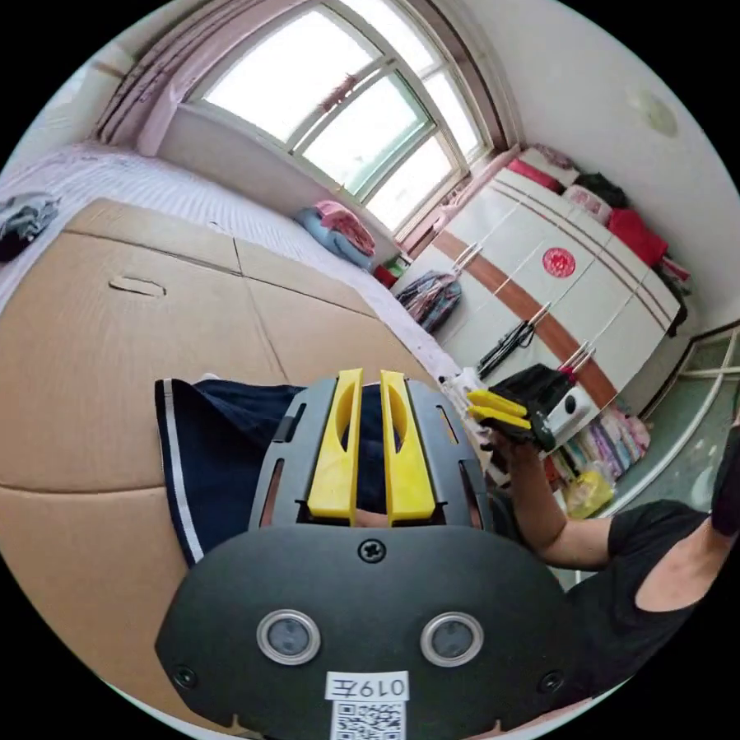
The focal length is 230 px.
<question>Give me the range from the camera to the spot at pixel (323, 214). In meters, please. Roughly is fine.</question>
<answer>I'd estimate 2.57 meters.</answer>
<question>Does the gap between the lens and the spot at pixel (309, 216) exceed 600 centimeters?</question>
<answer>no</answer>
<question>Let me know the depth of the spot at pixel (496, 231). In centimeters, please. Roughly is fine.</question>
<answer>Looks like 355 centimeters.</answer>
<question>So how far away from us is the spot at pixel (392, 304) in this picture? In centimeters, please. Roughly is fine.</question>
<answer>I'd say 268 centimeters.</answer>
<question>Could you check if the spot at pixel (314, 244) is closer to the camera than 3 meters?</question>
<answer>yes</answer>
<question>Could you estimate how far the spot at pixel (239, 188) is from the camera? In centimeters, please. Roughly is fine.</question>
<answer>It's roughly 215 centimeters from the lens.</answer>
